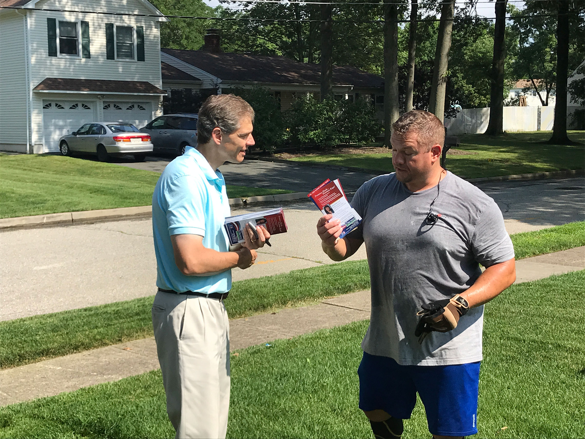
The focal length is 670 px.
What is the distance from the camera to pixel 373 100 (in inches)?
1869

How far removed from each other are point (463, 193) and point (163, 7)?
70756 millimetres

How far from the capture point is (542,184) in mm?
20453

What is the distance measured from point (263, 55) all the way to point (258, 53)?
1572cm

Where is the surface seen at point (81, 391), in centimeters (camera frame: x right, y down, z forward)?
(-150, 122, 480)

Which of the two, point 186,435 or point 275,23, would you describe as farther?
point 275,23

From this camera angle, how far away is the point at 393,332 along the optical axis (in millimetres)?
3197

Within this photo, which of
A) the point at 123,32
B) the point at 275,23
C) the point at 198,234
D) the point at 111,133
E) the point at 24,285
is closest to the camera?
the point at 198,234

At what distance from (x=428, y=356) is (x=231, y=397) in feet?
6.52

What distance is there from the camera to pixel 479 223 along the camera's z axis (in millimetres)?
3080

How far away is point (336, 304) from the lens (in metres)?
7.42

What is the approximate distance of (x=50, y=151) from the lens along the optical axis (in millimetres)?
30250

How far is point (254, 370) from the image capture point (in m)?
5.20

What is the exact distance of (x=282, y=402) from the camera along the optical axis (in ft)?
14.9

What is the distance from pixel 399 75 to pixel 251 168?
20083mm

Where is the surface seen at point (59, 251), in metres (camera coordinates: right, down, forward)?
(-3.64, 0.49, 10.54)

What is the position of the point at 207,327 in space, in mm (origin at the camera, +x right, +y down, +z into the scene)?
(-377, 479, 2980)

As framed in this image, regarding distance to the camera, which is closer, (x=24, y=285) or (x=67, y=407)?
(x=67, y=407)

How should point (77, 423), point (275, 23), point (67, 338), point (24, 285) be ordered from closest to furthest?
point (77, 423)
point (67, 338)
point (24, 285)
point (275, 23)

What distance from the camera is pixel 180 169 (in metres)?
2.93

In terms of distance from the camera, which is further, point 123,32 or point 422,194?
point 123,32

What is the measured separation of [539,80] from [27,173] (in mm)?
65830

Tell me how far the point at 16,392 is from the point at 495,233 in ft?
12.0
